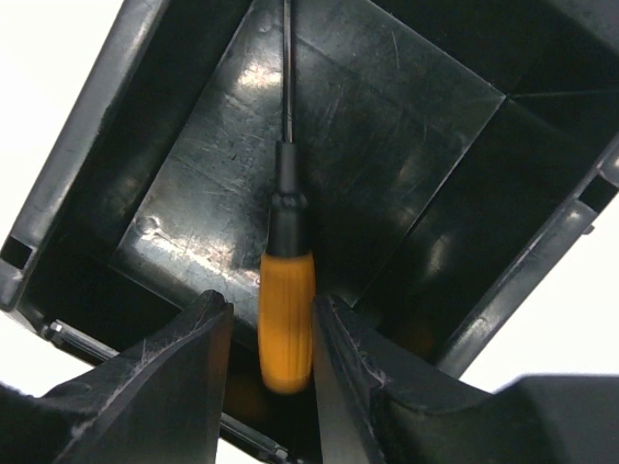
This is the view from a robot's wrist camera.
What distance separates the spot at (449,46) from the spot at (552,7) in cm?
6.6
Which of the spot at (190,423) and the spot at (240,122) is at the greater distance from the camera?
spot at (240,122)
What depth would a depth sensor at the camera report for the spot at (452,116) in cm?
18.5
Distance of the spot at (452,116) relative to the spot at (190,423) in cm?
14.6
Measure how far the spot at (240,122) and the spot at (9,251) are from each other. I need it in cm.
9.7
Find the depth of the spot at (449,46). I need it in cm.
17.1
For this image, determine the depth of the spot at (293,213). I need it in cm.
17.8
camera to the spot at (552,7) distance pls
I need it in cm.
10.7
